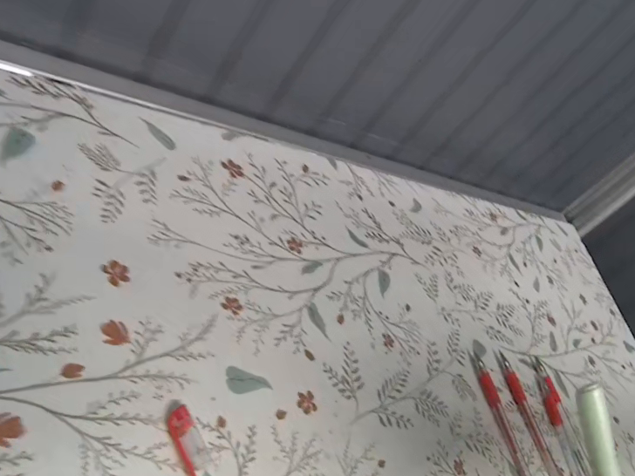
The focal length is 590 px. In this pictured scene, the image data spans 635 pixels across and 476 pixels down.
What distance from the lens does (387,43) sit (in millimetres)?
563

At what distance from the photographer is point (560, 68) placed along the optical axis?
0.652 m

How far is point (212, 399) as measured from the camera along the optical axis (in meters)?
0.372

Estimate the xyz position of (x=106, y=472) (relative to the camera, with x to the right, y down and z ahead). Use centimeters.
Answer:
(-10.3, 11.3, 31.8)

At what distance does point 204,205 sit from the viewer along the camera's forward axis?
18.27 inches

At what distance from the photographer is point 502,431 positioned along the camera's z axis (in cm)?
50.0

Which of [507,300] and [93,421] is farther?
[507,300]

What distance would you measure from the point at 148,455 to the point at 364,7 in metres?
0.379

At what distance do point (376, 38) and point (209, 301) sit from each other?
286mm

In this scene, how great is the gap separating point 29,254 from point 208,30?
23.1 centimetres

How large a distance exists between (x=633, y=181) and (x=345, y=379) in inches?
25.97

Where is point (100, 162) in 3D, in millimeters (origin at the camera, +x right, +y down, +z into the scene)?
(-137, -44, 434)

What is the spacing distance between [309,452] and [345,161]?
0.997ft

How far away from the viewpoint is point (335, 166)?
1.932 feet

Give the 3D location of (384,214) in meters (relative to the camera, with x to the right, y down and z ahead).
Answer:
(0.072, -0.021, 0.594)

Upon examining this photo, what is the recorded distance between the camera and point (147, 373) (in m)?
0.361

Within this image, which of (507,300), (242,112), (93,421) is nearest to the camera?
(93,421)

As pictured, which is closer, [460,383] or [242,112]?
[460,383]

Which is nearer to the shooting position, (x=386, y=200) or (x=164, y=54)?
(x=164, y=54)

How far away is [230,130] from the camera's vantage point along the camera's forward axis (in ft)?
1.741

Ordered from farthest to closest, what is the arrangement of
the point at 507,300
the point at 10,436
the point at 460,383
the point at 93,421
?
the point at 507,300 > the point at 460,383 > the point at 93,421 > the point at 10,436

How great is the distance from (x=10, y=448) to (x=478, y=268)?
18.53 inches

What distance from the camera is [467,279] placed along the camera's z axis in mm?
612
